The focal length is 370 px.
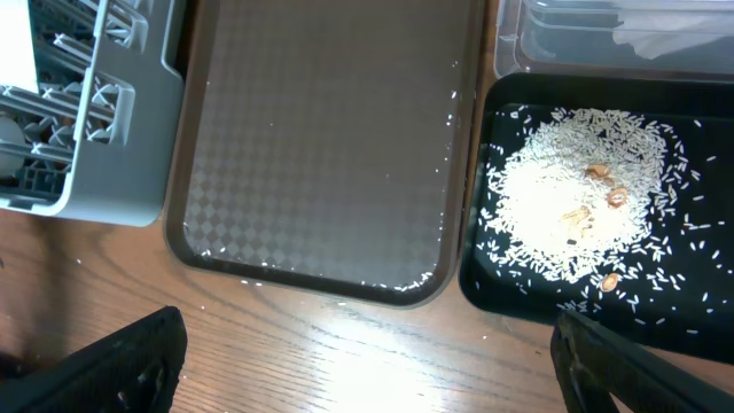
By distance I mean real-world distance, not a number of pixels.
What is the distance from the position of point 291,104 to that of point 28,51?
0.263 m

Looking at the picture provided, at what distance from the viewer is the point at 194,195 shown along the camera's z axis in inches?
15.68

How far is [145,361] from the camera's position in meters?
0.078

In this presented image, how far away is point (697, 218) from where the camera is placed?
0.278 m

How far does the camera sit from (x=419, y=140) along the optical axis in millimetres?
341

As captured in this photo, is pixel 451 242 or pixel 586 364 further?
pixel 451 242

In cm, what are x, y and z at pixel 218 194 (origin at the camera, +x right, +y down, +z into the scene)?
(-15.3, -1.1, 39.1)

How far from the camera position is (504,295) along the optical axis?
307 millimetres

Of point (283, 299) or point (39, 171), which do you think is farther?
point (39, 171)

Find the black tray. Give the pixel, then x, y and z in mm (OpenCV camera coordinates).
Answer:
[677,304], at (235, 75, 276)

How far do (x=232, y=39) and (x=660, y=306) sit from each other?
0.468 m

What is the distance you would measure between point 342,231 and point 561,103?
0.219m

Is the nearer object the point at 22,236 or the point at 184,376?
the point at 184,376

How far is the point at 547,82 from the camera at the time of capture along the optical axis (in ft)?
0.952

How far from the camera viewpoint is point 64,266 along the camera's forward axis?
1.437 ft

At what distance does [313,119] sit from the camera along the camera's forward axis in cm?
37.2

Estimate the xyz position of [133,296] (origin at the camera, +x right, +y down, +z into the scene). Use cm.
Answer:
(-25.4, 10.2, 40.8)

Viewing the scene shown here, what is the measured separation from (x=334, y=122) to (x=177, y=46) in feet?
0.684
